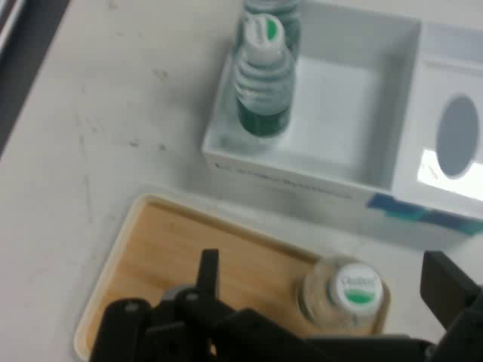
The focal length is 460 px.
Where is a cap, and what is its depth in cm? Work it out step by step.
Location: (264, 29)
Edge pixels: (244, 39), (284, 39)
Size in pixels = 284 − 244 = 40 px
Actual size ≈ 3.1 cm
Depth = focal length × actual size / size in pixels = 460 × 3.1 / 40 = 35.6 cm
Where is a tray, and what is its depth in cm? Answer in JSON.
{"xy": [163, 237], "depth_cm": 52.2}
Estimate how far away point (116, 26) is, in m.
0.599
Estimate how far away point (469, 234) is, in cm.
49.7
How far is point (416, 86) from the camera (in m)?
0.482
